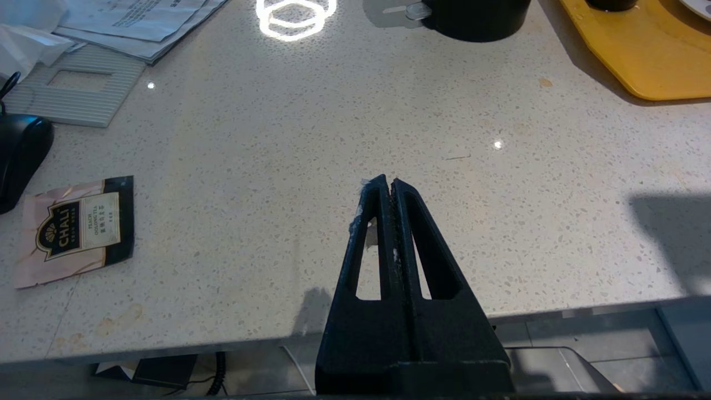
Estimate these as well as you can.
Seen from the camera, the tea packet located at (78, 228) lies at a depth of 12.8 in.
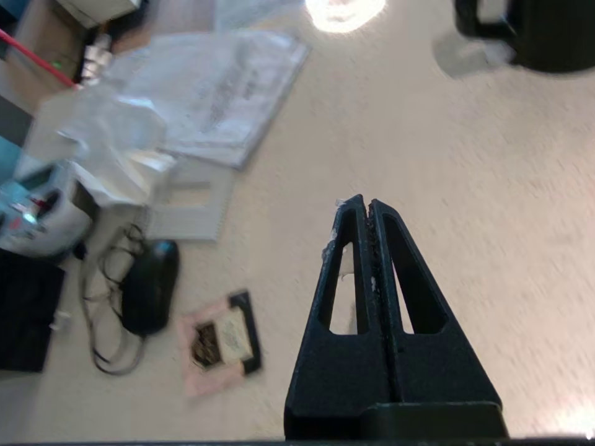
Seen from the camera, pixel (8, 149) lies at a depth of 104.2 in.
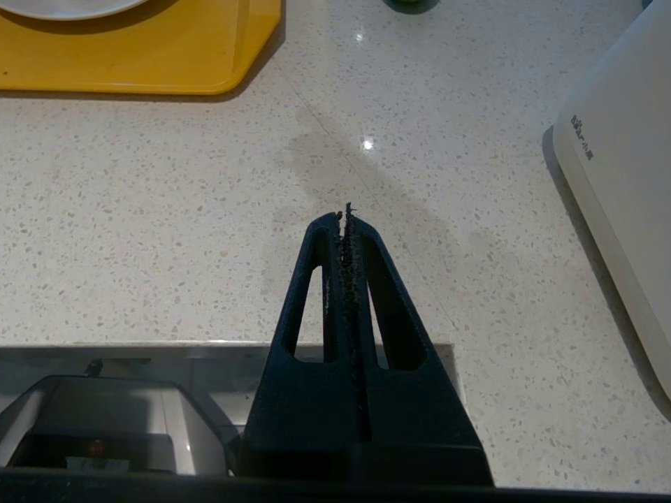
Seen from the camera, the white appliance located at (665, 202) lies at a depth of 9.8 in.
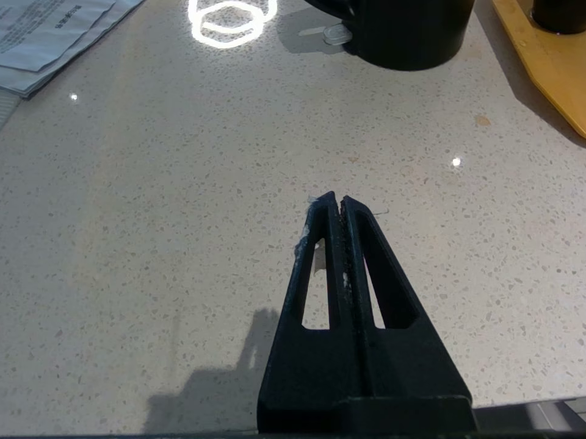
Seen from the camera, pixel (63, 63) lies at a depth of 17.4 in.
